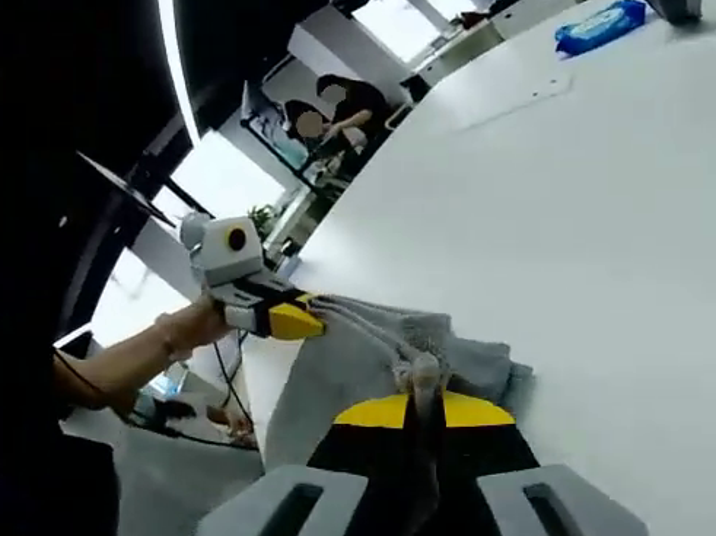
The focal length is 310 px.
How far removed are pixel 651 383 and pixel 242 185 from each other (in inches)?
198.23

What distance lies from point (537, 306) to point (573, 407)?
6.8cm

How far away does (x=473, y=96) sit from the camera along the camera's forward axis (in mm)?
546

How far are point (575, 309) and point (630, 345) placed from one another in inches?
1.63

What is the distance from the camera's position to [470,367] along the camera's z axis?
5.38 inches

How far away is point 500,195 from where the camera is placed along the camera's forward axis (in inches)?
10.12

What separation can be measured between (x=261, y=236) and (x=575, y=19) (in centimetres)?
326.1

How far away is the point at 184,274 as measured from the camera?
4.313 m

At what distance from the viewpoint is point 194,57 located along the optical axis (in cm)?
260.9

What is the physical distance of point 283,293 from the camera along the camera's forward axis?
0.978 feet

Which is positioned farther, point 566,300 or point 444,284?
point 444,284

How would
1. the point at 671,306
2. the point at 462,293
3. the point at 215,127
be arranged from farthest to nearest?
1. the point at 215,127
2. the point at 462,293
3. the point at 671,306

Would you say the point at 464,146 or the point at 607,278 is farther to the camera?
the point at 464,146

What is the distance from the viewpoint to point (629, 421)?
78mm

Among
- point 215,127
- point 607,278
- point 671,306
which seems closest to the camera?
point 671,306

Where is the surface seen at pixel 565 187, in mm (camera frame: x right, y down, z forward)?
(155, -62, 190)

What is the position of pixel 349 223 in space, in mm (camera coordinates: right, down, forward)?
(-19, -93, 642)

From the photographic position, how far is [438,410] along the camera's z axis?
98mm

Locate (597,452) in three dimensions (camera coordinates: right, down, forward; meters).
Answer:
(0.094, 0.081, 0.082)

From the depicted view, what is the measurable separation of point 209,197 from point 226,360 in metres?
2.484

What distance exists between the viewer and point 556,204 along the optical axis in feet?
0.622

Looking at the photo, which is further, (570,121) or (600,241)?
(570,121)

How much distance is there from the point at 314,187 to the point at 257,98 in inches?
30.05
